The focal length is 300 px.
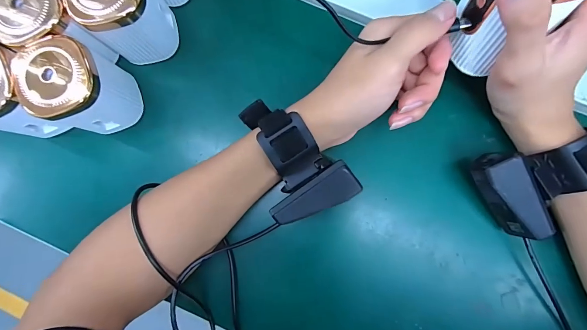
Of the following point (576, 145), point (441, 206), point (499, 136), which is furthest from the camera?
point (441, 206)

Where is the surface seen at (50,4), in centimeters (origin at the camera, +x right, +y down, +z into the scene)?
(-17.0, -11.3, 20.8)

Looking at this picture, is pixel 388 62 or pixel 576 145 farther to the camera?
pixel 576 145

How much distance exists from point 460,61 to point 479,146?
0.082 metres

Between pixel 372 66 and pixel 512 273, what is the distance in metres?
0.223

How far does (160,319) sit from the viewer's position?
31.1 cm

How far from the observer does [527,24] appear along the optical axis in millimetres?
167

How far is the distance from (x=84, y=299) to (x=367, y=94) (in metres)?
0.228

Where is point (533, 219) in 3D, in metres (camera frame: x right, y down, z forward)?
(0.176, 0.040, 0.228)

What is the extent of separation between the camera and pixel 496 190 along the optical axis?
0.755ft

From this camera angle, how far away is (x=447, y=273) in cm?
28.2

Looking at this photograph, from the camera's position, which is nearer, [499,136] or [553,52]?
[553,52]

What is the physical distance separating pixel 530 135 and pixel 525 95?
0.040m

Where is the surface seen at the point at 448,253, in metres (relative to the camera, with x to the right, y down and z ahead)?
(0.143, 0.082, 0.284)

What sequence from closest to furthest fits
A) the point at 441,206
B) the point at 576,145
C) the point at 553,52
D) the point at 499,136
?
the point at 553,52 → the point at 576,145 → the point at 499,136 → the point at 441,206

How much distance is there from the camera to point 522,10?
167 mm

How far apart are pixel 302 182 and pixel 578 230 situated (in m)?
0.211

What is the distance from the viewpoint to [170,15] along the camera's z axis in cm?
26.7

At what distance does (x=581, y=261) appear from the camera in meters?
0.243

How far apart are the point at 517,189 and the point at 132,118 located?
31.6 cm

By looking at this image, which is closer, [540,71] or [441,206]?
[540,71]

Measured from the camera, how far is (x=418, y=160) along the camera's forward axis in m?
0.292

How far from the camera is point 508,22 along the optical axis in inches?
6.83
